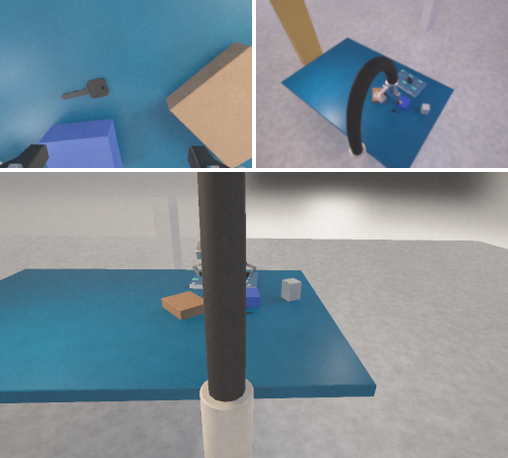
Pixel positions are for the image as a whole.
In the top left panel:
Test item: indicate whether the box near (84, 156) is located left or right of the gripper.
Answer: left
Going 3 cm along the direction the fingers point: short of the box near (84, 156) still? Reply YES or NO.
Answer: YES
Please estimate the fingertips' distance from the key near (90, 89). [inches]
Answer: 3.8
